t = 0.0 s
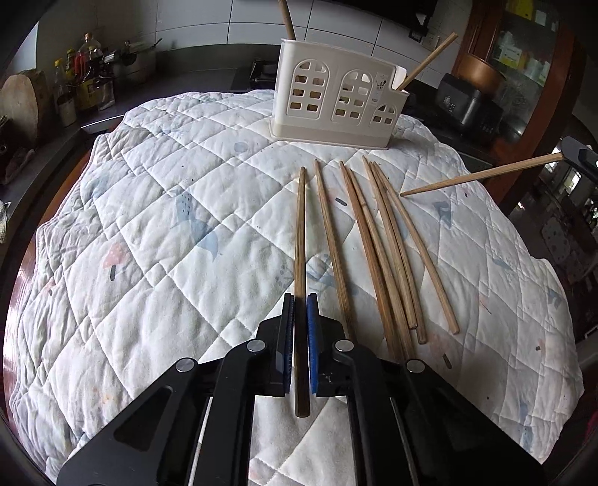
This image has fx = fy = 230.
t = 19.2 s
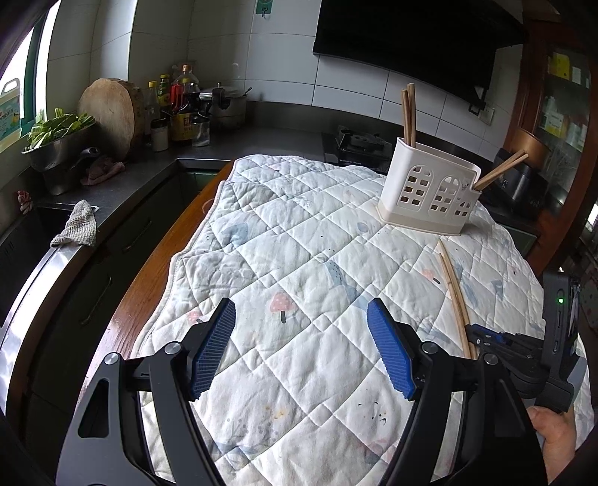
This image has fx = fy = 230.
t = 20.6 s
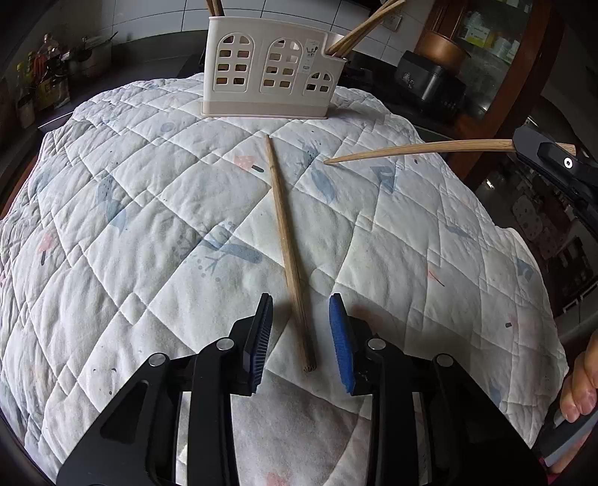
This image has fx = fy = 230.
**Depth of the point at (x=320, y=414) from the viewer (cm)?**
10.3

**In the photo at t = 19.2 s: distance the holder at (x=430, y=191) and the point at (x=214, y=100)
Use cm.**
72.9

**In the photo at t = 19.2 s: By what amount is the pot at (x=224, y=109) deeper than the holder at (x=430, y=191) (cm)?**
39.5

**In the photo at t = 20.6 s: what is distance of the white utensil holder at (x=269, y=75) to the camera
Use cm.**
23.9

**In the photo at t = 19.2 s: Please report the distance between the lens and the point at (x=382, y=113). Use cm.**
94.6

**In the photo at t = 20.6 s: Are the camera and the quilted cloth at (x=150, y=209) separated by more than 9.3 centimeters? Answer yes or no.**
Yes.

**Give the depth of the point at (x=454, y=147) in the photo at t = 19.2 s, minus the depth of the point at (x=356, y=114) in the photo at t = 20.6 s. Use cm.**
58.8

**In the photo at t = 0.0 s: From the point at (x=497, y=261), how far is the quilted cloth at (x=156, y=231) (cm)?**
40.0

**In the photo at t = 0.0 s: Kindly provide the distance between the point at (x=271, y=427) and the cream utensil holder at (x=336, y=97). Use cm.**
34.2

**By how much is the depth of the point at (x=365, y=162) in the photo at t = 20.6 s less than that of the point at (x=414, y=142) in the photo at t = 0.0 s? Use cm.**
13.7

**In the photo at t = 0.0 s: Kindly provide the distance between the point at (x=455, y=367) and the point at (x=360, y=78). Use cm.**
33.4

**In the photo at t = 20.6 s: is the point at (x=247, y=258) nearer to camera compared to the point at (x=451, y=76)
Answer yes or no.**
Yes.

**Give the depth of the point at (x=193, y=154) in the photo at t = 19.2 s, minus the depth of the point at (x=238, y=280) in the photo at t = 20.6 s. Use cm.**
47.7

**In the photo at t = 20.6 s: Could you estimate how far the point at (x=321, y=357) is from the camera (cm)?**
12.4

